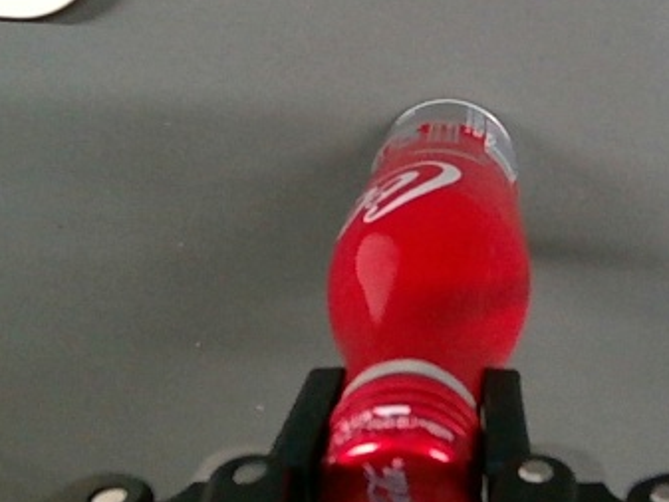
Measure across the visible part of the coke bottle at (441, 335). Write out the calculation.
True size: about 4.4 cm
Endpoints: (332, 332), (519, 338)
Size in pixels = sqrt((519 - 332)^2 + (338 - 332)^2) = 187 px
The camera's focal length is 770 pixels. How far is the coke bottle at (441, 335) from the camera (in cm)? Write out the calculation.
Depth = focal length * true size / size in pixels = 770 * 4.4 / 187 = 18.1 cm
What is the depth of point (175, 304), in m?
0.31
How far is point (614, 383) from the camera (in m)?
0.32
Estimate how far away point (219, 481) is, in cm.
10.6
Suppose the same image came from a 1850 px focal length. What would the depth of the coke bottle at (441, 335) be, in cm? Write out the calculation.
Depth = focal length * true size / size in pixels = 1850 * 4.4 / 187 = 43.5 cm
